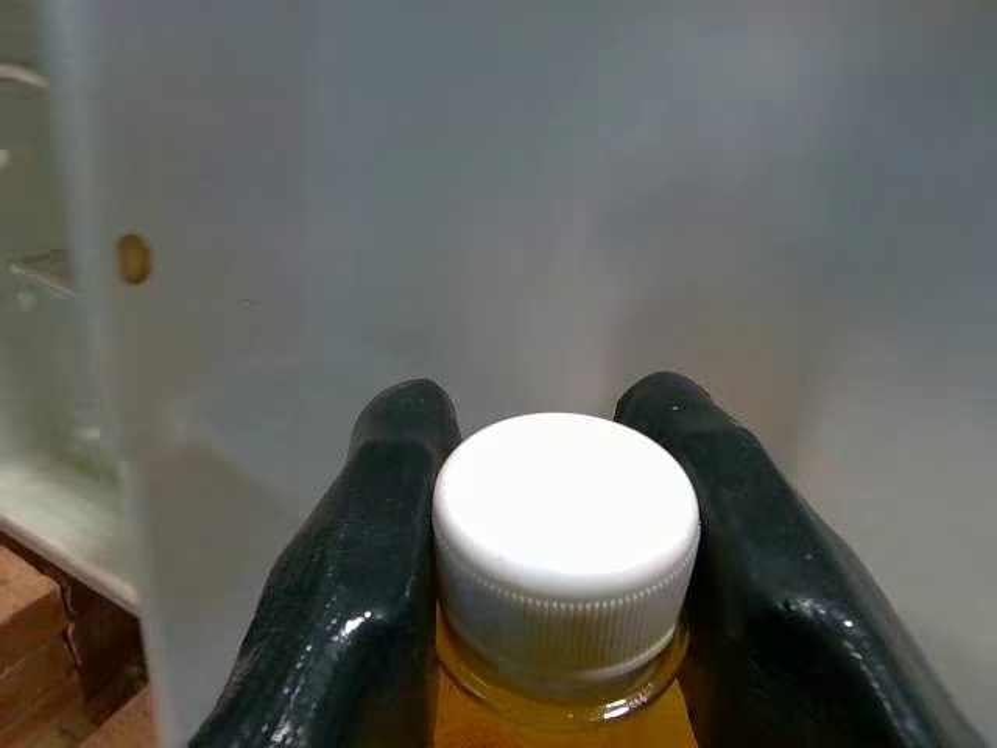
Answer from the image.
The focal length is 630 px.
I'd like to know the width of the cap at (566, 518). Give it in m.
0.025 meters

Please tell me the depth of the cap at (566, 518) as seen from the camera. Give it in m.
0.062 meters

